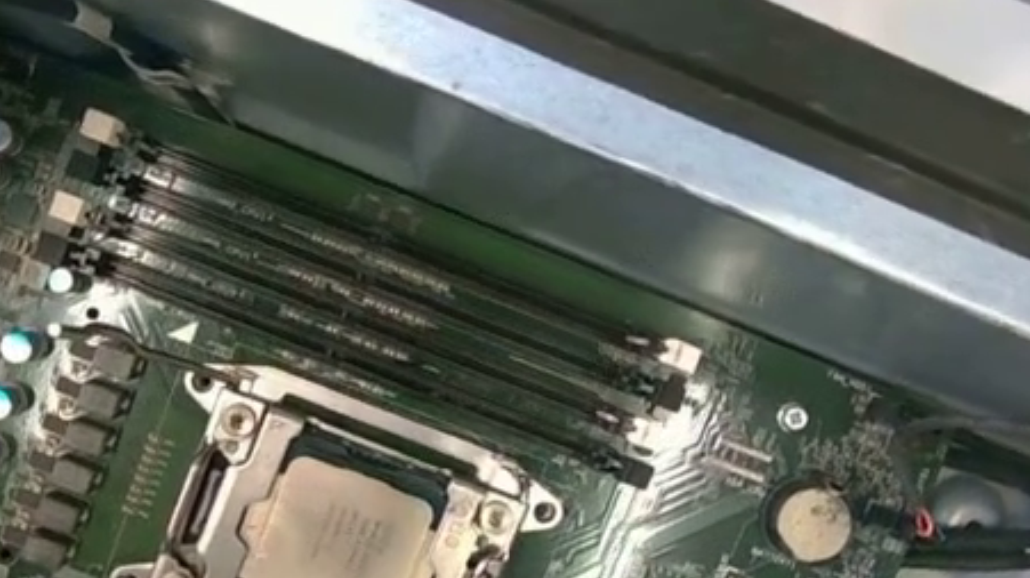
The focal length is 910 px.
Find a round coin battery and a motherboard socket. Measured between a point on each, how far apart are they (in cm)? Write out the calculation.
Round coin battery: at (811, 519), depth ≈ 23.6 cm
Motherboard socket: at (330, 544), depth ≈ 23.0 cm
Offset in the image plane ≈ 12.6 cm
Depth offset = 23.6 − 23.0 = 0.6 cm
Straight-line distance = √(offset in the image plane² + depth offset²) = √(12.6² + 0.6²) = 12.6 cm
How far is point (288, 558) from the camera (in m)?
0.23
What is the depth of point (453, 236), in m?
0.23
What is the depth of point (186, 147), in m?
0.23
